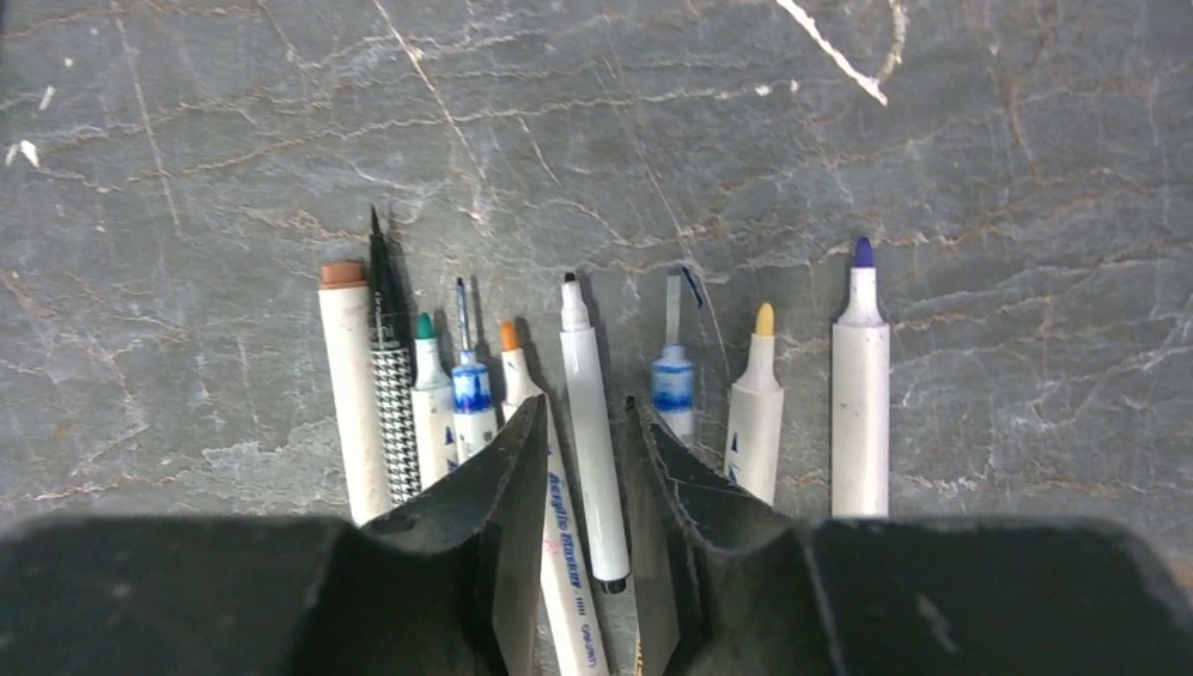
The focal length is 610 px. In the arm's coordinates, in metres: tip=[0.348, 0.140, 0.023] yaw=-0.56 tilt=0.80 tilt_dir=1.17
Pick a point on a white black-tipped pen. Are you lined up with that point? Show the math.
White black-tipped pen: pixel (591, 465)
Spot straight below the gripper: (594, 398)
Error right in the image ≈ -0.001 m
Error up in the image ≈ -0.019 m
Image right, in the arm's axes = (cos(yaw), sin(yaw)) = (cos(-0.56), sin(-0.56)) = (0.847, -0.531)
Image up, in the arm's axes = (-sin(yaw), cos(yaw)) = (0.531, 0.847)
Move = error right · image right + error up · image up = -0.001 · (0.847, -0.531) + (-0.019) · (0.531, 0.847) = (-0.011, -0.016) m
New position = tip + move = (0.348, 0.140) + (-0.011, -0.016) = (0.337, 0.124) m
Length of the move = √((-0.011)² + (-0.016)²) = 0.019 m
Lined up (within 0.02 m)? 0.019 < 0.02, so yes
